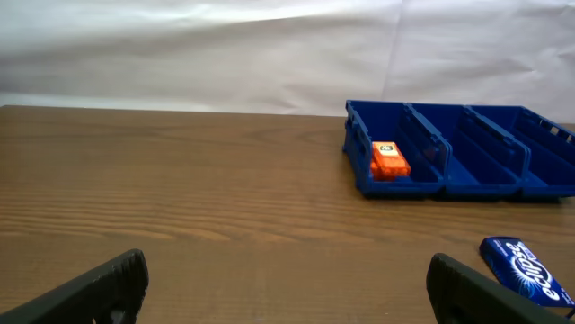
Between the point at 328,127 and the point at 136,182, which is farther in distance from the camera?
the point at 328,127

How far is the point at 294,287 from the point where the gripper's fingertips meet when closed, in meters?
0.19

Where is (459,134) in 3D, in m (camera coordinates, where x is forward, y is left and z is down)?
(0.462, -0.285, -0.045)

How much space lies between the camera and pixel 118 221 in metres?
0.33

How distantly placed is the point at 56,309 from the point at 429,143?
40.5 centimetres

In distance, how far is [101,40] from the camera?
525mm

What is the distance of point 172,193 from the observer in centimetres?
37.7

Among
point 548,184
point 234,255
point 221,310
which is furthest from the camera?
point 548,184

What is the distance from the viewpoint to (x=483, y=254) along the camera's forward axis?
303 millimetres

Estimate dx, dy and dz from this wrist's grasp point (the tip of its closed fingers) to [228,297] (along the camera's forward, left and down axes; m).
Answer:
(0.163, 0.047, 0.084)

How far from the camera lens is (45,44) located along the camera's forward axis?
0.53 meters

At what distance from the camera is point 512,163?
364 millimetres

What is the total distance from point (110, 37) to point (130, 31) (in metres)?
0.04

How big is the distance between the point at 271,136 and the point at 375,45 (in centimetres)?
24.7

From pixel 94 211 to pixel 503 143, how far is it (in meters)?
0.52

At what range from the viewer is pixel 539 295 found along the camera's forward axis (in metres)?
0.25

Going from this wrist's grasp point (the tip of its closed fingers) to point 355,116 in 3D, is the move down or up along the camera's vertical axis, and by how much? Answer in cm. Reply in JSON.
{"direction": "up", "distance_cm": 9.9}

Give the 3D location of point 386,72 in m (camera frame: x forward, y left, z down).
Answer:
(0.545, -0.198, -0.169)

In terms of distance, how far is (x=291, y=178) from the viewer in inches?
16.45

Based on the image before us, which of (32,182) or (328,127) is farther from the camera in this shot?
(328,127)

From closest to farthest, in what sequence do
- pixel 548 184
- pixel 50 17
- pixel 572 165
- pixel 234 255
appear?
pixel 234 255
pixel 572 165
pixel 548 184
pixel 50 17

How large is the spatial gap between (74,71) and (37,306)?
2.098ft

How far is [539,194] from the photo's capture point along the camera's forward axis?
37.1 centimetres

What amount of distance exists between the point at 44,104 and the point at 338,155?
60.9 cm

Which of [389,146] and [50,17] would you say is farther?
[50,17]

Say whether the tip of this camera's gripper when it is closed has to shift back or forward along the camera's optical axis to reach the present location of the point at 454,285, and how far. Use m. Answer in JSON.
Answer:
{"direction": "back", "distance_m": 0.019}

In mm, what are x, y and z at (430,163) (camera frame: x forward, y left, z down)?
(377, -195, 1)
